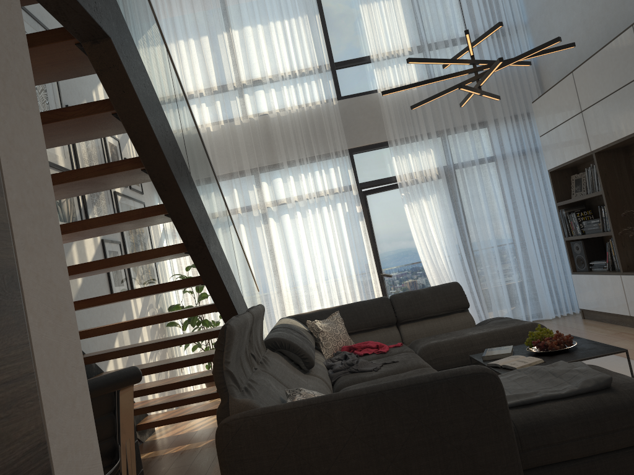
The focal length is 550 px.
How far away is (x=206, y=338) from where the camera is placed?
353 cm

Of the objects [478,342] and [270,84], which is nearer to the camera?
[478,342]

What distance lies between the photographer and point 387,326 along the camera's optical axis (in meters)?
4.78

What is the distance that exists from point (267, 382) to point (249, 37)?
530cm

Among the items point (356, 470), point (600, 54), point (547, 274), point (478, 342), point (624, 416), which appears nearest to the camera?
point (356, 470)

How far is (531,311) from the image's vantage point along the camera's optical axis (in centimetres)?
650

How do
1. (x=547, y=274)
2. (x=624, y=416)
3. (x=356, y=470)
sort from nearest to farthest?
(x=356, y=470) → (x=624, y=416) → (x=547, y=274)

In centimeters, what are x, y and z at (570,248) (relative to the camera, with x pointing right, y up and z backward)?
(281, -12, -610)

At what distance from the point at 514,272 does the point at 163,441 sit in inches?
167

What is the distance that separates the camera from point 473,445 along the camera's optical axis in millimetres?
1946

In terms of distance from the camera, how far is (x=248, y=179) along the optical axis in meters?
6.47

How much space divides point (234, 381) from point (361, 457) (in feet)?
1.87

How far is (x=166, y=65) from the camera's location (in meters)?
2.87

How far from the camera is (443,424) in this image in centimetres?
195

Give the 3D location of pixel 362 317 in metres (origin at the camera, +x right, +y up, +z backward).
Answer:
(0.40, -0.70, -4.77)

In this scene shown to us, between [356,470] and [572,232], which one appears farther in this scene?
[572,232]

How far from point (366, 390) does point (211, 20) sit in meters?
5.86

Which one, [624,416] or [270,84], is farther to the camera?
[270,84]

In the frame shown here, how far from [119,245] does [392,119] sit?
3.43 meters

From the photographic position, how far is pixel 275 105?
21.9 feet

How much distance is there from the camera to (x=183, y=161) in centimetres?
259

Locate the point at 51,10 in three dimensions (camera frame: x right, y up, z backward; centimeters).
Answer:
(-77, 66, -159)

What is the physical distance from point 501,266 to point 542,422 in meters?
4.59
